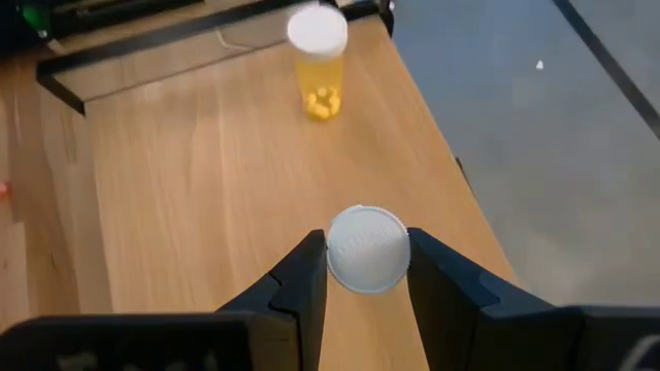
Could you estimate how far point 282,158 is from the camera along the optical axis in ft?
0.63

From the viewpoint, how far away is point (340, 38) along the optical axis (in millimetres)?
145

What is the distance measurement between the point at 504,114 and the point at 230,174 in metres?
1.40

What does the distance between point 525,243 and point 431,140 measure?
3.867 ft

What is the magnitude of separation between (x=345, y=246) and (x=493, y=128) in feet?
4.57

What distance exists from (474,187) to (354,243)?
4.116 feet

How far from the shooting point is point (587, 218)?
1.20 metres

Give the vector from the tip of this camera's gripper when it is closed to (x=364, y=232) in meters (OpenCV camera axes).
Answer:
(-0.002, -0.005, -0.010)

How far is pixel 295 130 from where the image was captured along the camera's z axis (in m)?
0.20

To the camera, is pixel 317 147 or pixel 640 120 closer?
pixel 317 147

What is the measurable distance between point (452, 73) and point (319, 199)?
1.41m

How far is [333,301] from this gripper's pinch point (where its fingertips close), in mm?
72

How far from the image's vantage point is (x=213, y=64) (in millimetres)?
211

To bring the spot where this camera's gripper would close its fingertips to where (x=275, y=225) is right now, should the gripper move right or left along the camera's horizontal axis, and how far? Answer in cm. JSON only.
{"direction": "left", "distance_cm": 4.3}

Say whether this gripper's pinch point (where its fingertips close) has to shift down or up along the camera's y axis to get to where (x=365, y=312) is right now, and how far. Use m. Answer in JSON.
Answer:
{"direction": "down", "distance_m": 0.045}

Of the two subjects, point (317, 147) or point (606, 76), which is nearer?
point (317, 147)

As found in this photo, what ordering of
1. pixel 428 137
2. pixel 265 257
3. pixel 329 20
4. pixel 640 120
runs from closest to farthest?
pixel 329 20 < pixel 265 257 < pixel 428 137 < pixel 640 120

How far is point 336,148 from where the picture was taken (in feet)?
0.64

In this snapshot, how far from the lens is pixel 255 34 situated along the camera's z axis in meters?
0.20

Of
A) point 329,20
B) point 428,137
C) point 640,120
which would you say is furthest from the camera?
point 640,120

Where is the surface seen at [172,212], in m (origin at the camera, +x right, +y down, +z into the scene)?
(-0.089, 0.015, 0.181)

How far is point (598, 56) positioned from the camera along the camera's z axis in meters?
1.43

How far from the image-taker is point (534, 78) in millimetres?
1396

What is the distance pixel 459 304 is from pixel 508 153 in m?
1.39

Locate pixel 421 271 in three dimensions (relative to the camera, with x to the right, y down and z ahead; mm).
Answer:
(22, 22, 86)

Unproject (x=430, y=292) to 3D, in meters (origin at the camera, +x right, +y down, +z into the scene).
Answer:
(0.023, 0.026, 0.081)
